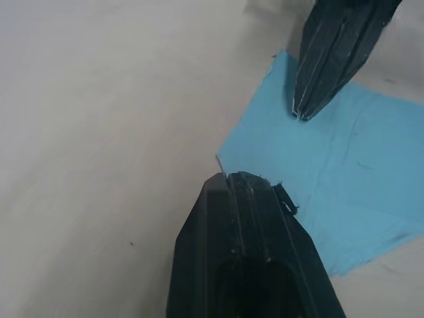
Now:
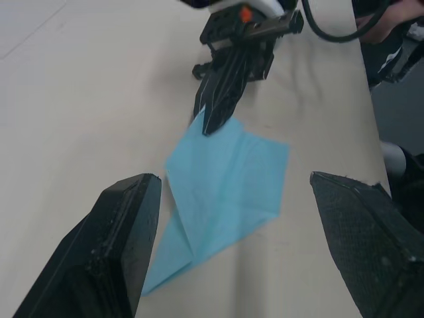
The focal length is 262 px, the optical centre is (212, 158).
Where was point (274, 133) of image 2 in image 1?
[393, 90]
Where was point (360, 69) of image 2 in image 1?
out of view
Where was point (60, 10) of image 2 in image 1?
out of view
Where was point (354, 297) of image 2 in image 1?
on the gripper
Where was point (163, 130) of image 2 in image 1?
[217, 64]
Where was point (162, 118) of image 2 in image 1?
[217, 49]
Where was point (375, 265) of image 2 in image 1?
on the gripper
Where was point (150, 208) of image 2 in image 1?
on the gripper
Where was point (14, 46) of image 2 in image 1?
out of view
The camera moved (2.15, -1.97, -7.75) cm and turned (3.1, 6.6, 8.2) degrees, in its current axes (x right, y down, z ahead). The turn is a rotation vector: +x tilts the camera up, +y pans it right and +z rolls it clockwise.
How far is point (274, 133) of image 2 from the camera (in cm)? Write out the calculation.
Match in image 1: (393, 90)
Lens distortion: small
Corrected for the turn = (393, 90) rotated by (-3.1, -6.6, -8.2) degrees = (340, 88)
Shift in x = 340 - 274 = 66 px
Pixels from centre = 340 - 212 = 128 px
Depth = (focal length * move right - pixels from centre * move ahead) / shift = (262 * 2.15 - 128 * (-7.75)) / 66 = (563.3 - (-992)) / 66 = 1555.3 / 66 = 23.6 cm
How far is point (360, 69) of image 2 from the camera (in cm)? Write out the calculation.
Match in image 1: out of view, so can't triangulate
Estimated depth ~ 29.6 cm
